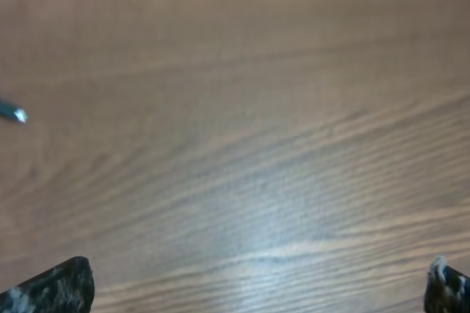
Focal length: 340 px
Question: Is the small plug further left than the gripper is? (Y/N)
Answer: Y

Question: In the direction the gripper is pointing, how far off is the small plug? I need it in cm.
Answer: 23.3

